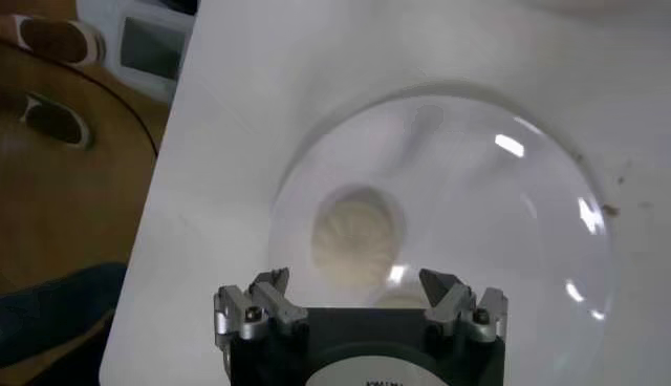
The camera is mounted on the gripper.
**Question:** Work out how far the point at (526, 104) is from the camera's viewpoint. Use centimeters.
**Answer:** 32.8 centimeters

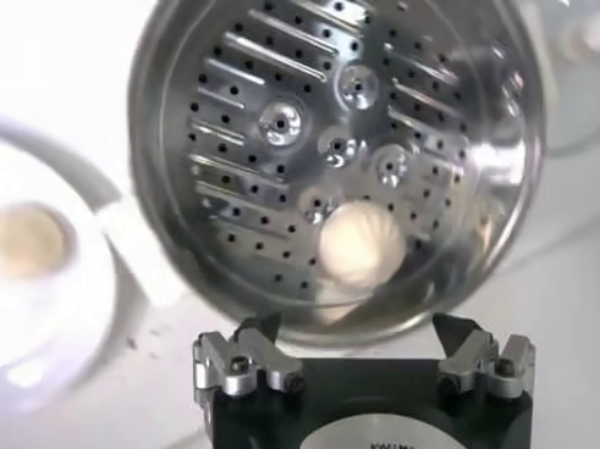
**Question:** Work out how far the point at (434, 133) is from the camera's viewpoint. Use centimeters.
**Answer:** 34.9 centimeters

